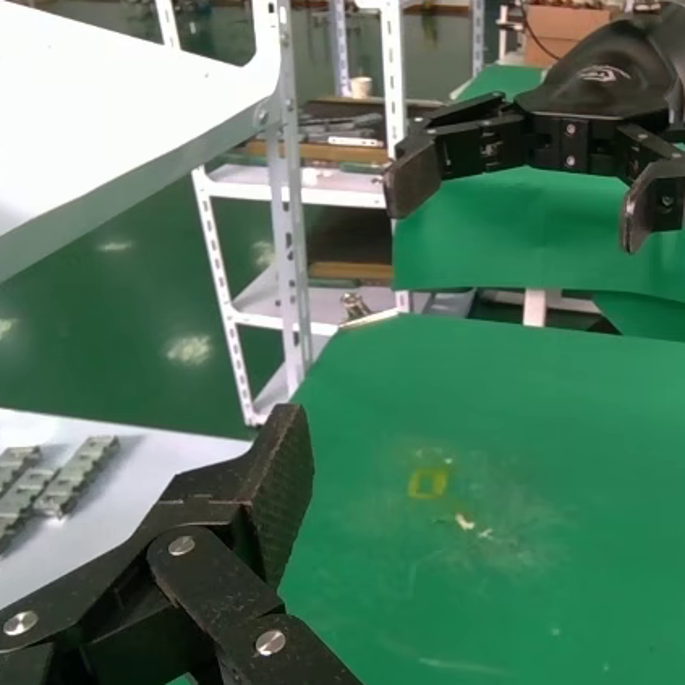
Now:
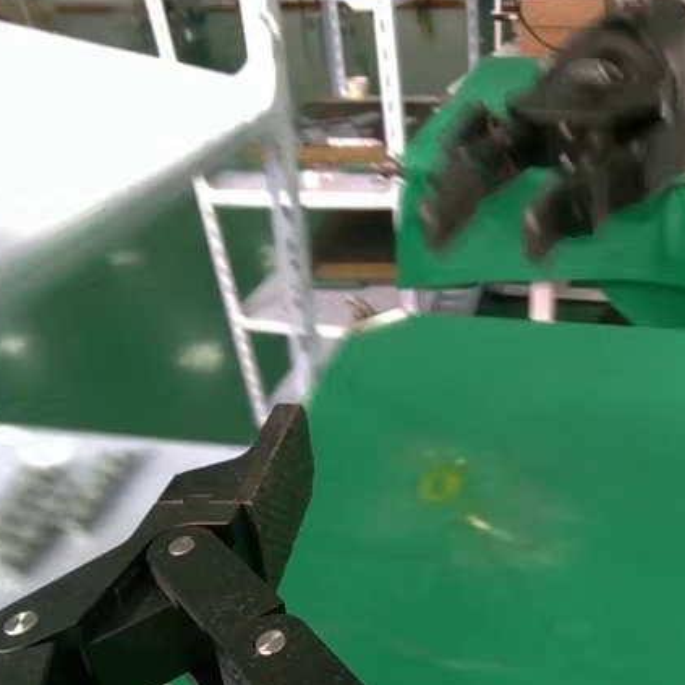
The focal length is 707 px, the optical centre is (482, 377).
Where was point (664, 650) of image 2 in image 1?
[649, 656]
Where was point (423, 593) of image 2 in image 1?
[408, 590]
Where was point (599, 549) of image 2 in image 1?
[587, 553]
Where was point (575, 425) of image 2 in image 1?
[567, 429]
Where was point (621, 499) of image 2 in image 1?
[610, 505]
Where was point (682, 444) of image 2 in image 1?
[673, 453]
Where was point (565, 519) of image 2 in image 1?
[554, 521]
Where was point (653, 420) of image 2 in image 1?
[644, 428]
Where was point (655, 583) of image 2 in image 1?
[641, 589]
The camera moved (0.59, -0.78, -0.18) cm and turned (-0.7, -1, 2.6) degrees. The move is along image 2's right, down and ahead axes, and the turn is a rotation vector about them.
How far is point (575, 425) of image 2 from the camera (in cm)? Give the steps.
Same point in image 1: (567, 429)
Lens distortion: small
Without the rotation = (567, 429) rotated by (0.7, 1, -2.6) degrees = (582, 416)
Shift in y = 416 - 425 = -9 px, too small to triangulate
Estimated depth ≈ 68.4 cm
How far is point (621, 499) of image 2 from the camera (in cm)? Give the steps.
Same point in image 1: (610, 505)
Lens distortion: small
Without the rotation = (610, 505) rotated by (0.7, 1, -2.6) degrees = (628, 490)
Shift in y = 490 - 499 = -9 px, too small to triangulate
Estimated depth ≈ 60.1 cm
